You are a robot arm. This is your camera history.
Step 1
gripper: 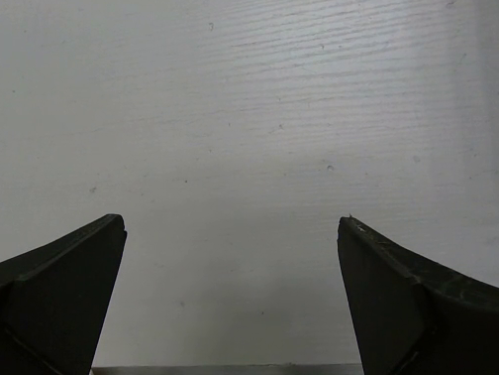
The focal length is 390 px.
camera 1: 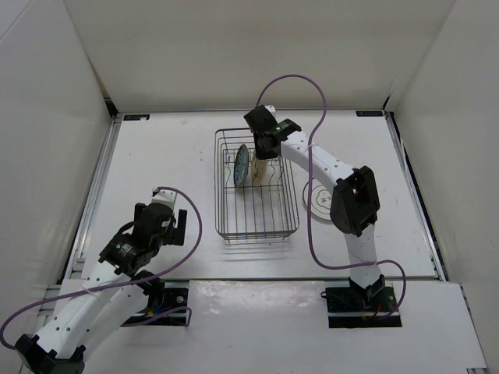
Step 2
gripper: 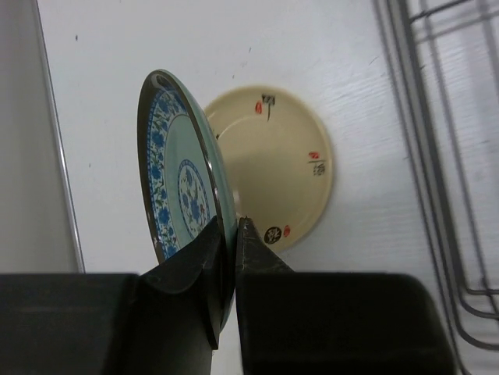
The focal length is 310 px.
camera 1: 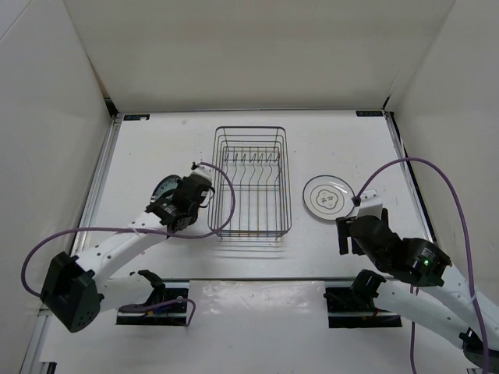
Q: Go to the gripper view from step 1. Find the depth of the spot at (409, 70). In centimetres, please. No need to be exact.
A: Close to 24 centimeters.
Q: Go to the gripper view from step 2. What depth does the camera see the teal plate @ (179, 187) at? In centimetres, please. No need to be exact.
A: Roughly 21 centimeters from the viewpoint.
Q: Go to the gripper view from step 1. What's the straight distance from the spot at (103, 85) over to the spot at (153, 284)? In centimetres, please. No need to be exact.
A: They're about 15 centimeters apart.
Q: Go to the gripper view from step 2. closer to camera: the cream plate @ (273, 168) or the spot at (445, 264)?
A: Looks like the spot at (445, 264).
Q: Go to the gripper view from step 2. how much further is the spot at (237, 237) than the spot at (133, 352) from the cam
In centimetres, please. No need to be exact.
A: The spot at (237, 237) is 8 centimeters farther back.
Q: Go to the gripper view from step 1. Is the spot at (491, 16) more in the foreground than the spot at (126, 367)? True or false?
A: True.
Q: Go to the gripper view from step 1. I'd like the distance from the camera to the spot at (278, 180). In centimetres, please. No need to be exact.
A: 26 centimeters, roughly.
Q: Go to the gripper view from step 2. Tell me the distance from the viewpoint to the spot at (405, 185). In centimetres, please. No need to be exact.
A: Around 23 centimeters.
